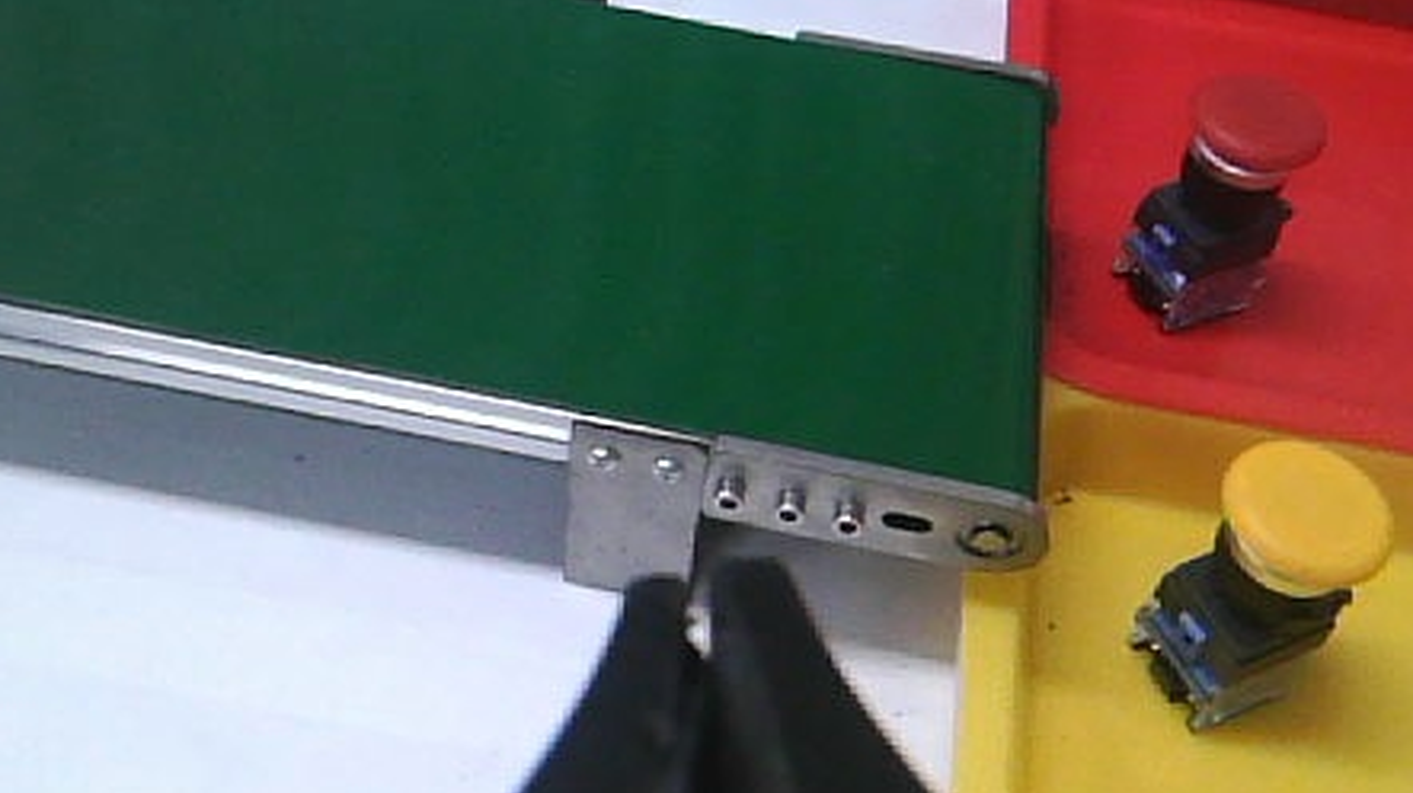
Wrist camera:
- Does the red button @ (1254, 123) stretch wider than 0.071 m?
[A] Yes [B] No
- [B] No
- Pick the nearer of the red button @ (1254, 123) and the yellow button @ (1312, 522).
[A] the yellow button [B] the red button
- [A] the yellow button
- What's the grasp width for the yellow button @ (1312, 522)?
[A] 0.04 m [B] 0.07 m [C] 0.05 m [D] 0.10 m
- [A] 0.04 m
